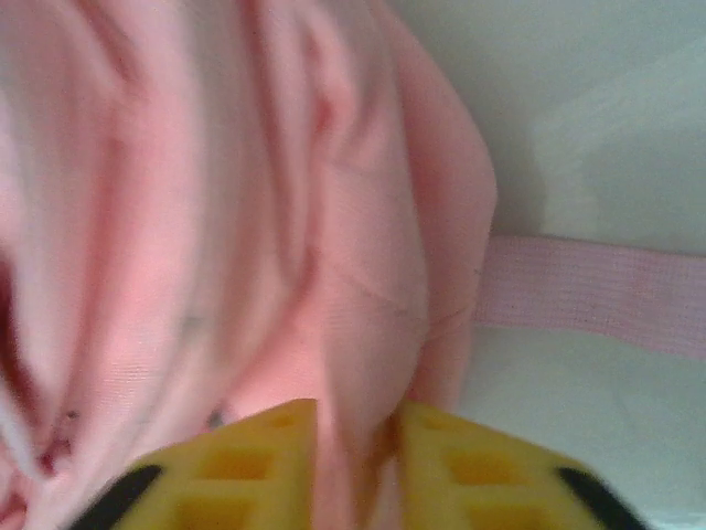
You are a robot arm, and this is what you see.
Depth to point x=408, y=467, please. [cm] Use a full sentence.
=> The camera's distance to point x=408, y=467 comes out to 6.6 cm.
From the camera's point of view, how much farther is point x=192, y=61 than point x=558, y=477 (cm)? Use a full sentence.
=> The range offset of point x=192, y=61 beyond point x=558, y=477 is 4.3 cm.
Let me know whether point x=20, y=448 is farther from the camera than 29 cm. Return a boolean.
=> false
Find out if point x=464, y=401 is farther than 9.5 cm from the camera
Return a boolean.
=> true
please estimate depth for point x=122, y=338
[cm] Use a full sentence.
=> From the lens, point x=122, y=338 is about 12.4 cm away.
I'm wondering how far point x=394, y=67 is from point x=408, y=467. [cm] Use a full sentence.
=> As the crow flies, point x=408, y=467 to point x=394, y=67 is 8.9 cm.
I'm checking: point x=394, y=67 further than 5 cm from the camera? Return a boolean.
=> true
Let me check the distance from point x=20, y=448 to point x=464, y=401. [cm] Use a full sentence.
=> distance from point x=20, y=448 to point x=464, y=401 is roughly 14.6 cm
